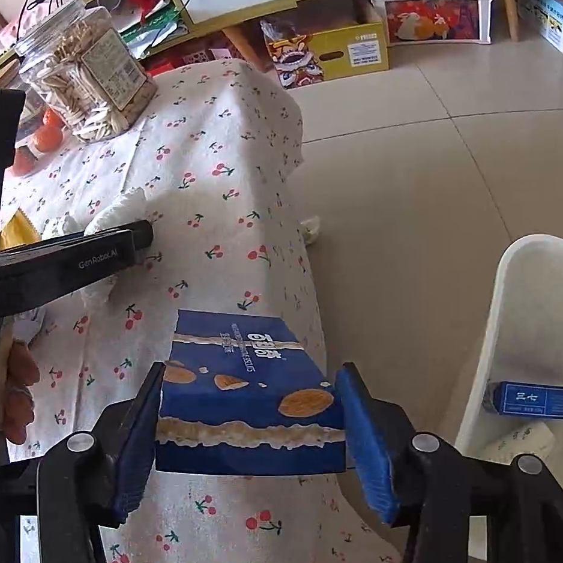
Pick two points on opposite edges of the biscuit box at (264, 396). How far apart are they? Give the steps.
True span ≈ 5.1 cm
Edge pixels: (162, 390), (338, 401)
Apparent span = √((338 − 162)² + (401 − 390)²) = 176 px
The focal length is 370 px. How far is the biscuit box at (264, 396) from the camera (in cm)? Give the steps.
Depth = focal length × true span ÷ apparent span = 370 × 5.1 ÷ 176 = 10.7 cm
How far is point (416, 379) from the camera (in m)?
0.445
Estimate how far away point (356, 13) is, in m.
0.811
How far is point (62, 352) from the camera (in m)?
0.234
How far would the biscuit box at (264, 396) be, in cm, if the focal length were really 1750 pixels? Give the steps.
Depth = focal length × true span ÷ apparent span = 1750 × 5.1 ÷ 176 = 50.7 cm
